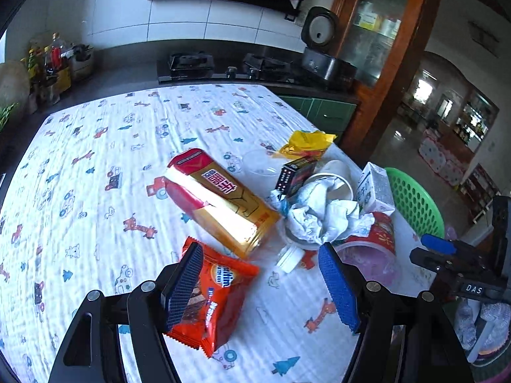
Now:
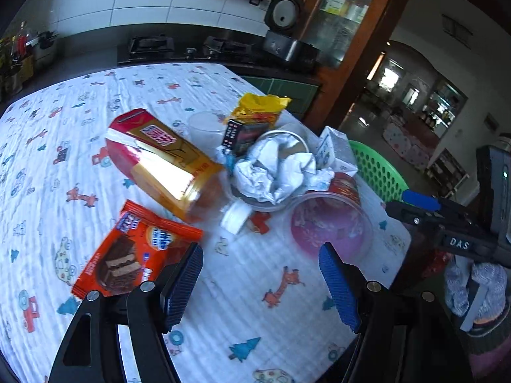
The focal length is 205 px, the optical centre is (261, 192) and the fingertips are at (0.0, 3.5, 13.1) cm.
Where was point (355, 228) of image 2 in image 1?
[388, 266]
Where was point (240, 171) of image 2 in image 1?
[294, 217]
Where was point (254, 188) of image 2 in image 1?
[305, 232]
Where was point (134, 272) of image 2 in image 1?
[199, 303]
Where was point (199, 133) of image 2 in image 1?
[254, 175]
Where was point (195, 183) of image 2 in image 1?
[258, 232]
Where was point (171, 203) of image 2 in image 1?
[234, 245]
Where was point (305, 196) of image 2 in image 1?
[349, 243]
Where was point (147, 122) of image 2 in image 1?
[207, 165]
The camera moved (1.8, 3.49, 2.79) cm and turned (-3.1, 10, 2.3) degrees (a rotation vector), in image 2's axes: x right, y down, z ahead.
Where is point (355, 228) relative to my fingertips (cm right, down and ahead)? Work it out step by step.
Same point in image 1: (388, 266)
Lens distortion: too large to triangulate
Estimated depth: about 21.1 cm
Right of the camera: about 10.6 cm
Down from the camera: about 4.1 cm
Offset = (right, down, depth) - fingertips = (10.6, 4.1, 21.1) - (0.0, 3.5, 13.1) = (10.6, 0.6, 8.0) cm
Between the fingers? no
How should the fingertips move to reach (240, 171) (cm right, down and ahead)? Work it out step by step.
Same point in image 1: (294, 217)
Lens distortion: small
Without the rotation = (294, 217) rotated by (3.1, -10, -2.3) degrees = (259, 205)
Shift in y = 205 - 171 = 34 px
Pixels from centre = 205 - 192 = 13 px
Depth = (focal length * move down - pixels from centre * move ahead) / shift = (205 * 3.49 - 13 * 2.79) / 34 = (715.45 - 36.27) / 34 = 679.18 / 34 = 20.0 cm
Right of the camera: about -2.0 cm
Down from the camera: about -2.2 cm
Offset = (right, down, depth) - fingertips = (-2.0, -2.2, 20.0) - (0.0, 3.5, 13.1) = (-2.0, -5.7, 6.9) cm
Between the fingers? no
